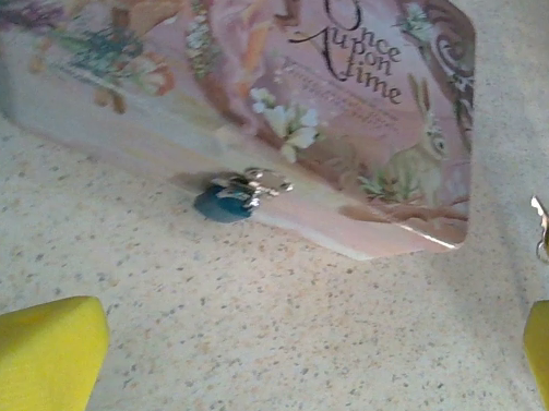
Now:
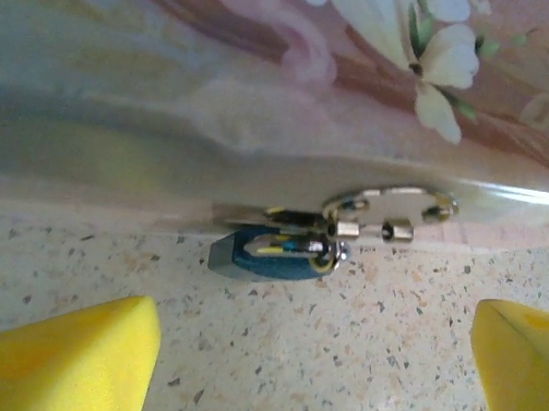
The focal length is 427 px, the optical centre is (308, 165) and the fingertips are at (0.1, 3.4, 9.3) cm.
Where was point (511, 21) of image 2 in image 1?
[336, 130]
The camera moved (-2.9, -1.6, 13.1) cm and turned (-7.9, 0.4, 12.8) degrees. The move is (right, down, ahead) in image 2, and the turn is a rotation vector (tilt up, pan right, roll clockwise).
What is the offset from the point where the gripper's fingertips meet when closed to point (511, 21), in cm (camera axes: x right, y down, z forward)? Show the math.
In image 1: (336, 130)
Lens distortion: small
Corrected for the turn = (336, 130) rotated by (7.9, -0.4, -12.8) degrees = (318, 65)
Parallax in x = 318 - 511 = -193 px
Pixels from centre = 318 - 308 = 10 px
Depth = (focal length * move right - pixels from centre * move ahead) / parallax = (427 * (-2.9) - 10 * 13.1) / (-193) = (-1238.3 - 131) / (-193) = -1369.3 / (-193) = 7.1 cm
Right of the camera = (x - centre x) * depth / focal length = (511 - 308) * 7.1 / 427 = 3.4 cm
Down from the camera = (y - centre y) * depth / focal length = (21 - 165) * 7.1 / 427 = -2.4 cm
Offset = (right, down, depth) - fingertips = (3.4, -2.4, 7.1) - (0.1, 3.4, 9.3) = (3.3, -5.8, -2.2) cm
Between the fingers? no
